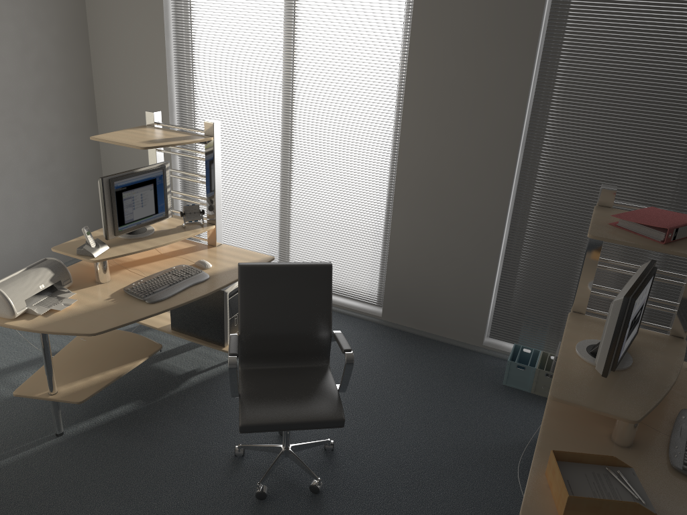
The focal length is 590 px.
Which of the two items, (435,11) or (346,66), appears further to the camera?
(346,66)

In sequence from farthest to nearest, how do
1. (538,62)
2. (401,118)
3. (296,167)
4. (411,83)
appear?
(296,167) → (401,118) → (411,83) → (538,62)

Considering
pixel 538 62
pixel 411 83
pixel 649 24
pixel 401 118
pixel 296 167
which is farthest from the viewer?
pixel 296 167

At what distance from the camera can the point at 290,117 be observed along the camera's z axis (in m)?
4.49

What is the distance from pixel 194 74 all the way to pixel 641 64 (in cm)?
328

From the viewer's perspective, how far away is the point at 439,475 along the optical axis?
3201mm

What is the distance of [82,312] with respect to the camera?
310 centimetres

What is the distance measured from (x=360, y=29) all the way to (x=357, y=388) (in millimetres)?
2458

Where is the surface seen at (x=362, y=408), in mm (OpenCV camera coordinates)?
(118, 933, 3687)

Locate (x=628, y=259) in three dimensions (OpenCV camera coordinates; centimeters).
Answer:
(182, 1, 381)

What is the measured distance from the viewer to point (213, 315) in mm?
3909

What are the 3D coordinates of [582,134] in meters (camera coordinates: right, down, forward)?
(1.48, -0.76, 3.67)

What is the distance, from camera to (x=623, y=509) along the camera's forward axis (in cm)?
198

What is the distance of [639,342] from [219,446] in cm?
224

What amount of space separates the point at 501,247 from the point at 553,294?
475mm

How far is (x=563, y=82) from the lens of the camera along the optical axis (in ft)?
11.8

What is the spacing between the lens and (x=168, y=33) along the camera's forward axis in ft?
15.3

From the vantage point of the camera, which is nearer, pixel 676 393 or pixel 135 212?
pixel 676 393

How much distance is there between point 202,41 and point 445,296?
2.69 m

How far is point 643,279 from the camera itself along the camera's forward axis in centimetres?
252

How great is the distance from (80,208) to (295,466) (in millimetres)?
3322

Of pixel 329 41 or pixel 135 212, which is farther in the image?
pixel 329 41

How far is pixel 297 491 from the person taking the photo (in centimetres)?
303
